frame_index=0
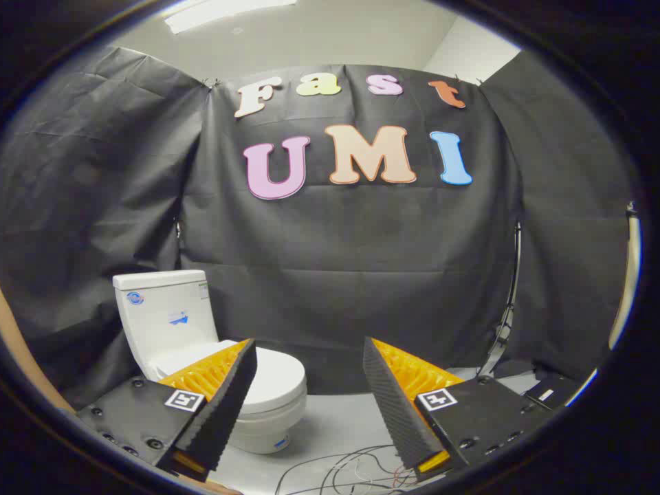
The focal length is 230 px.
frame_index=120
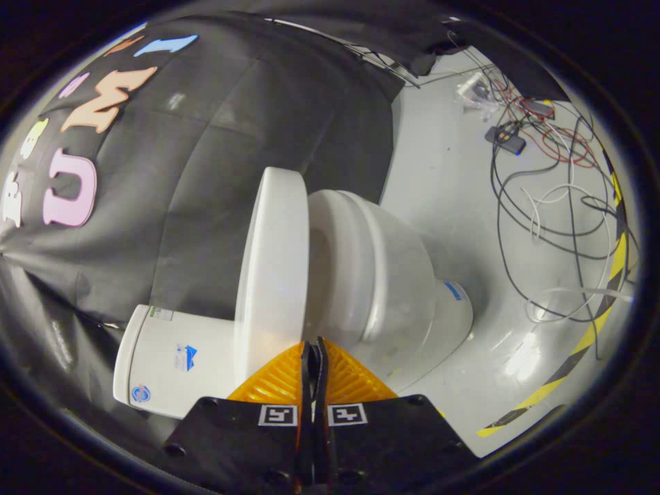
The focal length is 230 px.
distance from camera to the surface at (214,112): 492 millimeters
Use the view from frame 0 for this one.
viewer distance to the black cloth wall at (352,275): 835 millimeters
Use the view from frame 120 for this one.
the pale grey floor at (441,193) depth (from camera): 504 millimeters
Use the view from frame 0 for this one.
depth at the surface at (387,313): 822 millimeters
